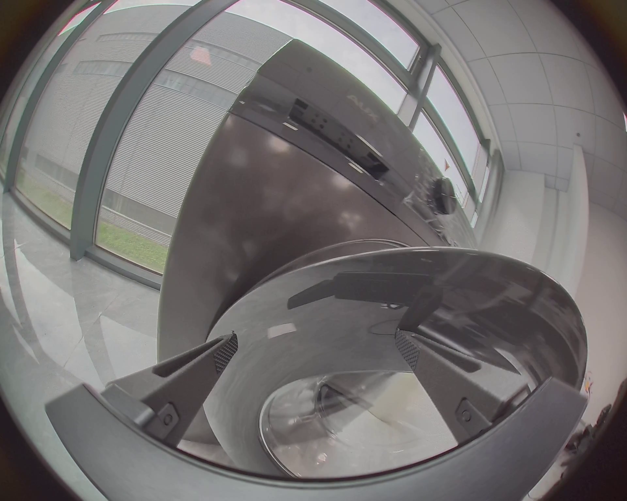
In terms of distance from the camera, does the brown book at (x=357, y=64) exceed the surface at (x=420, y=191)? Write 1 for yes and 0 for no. No brown book visible.
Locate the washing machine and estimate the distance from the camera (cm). (x=274, y=203), 15 cm
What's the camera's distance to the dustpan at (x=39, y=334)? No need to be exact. Not in frame.
